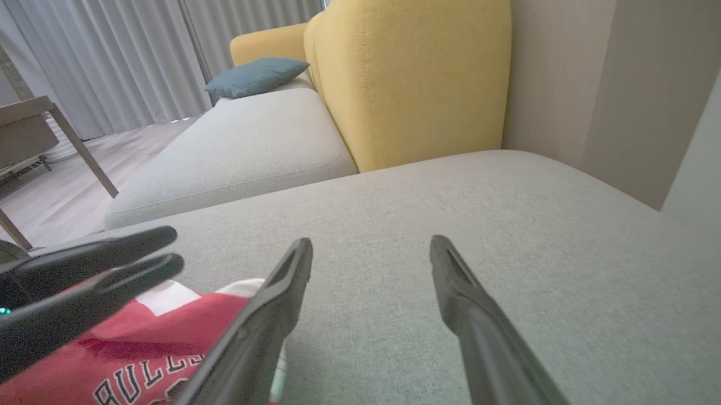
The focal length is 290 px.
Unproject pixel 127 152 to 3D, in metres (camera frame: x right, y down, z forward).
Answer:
(-2.009, -0.430, 2.539)

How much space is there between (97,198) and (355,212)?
201.0 cm

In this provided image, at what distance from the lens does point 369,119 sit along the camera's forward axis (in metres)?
0.575

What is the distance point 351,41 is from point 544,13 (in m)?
0.323

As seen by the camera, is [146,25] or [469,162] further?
[146,25]

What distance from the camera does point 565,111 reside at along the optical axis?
1.595ft

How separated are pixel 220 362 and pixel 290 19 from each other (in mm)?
3907

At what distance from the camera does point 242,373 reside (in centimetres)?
5.8

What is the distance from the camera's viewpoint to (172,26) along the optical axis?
312.8cm

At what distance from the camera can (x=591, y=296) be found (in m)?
0.213

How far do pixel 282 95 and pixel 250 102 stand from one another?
0.146m

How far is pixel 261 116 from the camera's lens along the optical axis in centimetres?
100.6

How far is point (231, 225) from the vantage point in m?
0.371

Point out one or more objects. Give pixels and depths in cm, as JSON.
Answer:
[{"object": "garment", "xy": [135, 354], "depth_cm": 17.0}, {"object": "yellow backrest", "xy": [414, 75], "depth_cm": 52.5}]

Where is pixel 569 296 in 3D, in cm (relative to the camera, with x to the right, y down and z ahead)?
(16.2, 7.3, 21.5)

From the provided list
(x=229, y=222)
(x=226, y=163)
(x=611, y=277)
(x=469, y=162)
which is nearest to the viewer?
(x=611, y=277)

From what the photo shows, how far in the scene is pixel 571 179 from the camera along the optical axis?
378 mm

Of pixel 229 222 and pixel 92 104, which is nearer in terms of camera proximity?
pixel 229 222
